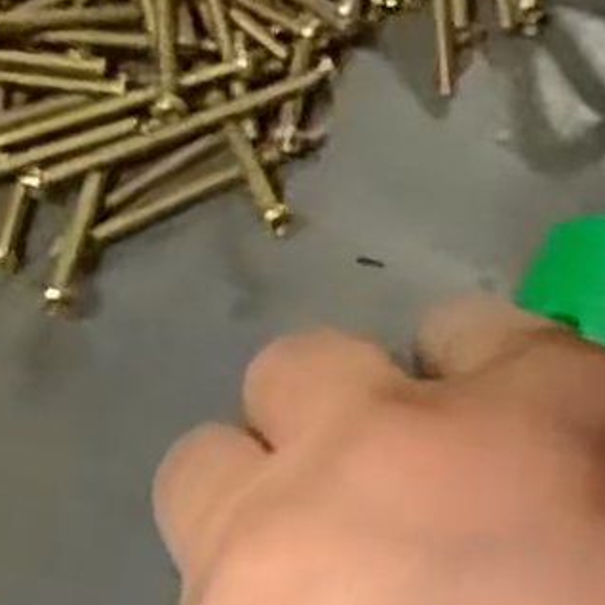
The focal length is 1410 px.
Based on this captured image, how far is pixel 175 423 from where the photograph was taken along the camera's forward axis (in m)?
0.241

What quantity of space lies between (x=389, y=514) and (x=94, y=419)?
109mm

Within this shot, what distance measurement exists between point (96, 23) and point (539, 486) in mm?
162

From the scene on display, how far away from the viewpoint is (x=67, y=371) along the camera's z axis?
0.245m

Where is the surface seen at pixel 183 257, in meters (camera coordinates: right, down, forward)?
(-0.022, -0.008, 0.258)

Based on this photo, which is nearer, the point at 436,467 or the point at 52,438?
the point at 436,467

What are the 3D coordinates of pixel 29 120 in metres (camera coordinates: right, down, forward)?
(-0.052, -0.034, 0.265)

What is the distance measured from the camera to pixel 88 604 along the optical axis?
0.223 metres

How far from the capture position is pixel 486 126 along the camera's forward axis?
27.3cm

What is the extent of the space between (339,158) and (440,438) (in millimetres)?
133

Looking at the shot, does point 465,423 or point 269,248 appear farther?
point 269,248

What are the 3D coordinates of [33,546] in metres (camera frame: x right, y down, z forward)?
(-0.043, 0.039, 0.228)

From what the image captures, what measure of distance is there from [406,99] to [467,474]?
0.489ft

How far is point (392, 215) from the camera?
0.866ft

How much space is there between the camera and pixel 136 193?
10.33 inches

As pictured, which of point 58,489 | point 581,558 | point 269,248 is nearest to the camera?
point 581,558

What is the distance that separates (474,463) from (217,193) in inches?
5.15

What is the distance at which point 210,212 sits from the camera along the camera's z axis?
0.858 feet

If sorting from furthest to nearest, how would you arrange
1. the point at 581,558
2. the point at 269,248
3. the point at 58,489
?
the point at 269,248, the point at 58,489, the point at 581,558

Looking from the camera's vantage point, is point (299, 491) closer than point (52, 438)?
Yes

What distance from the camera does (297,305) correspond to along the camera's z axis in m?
0.254

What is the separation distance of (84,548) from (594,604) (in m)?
0.116

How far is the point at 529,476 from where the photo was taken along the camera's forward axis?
14.0 cm
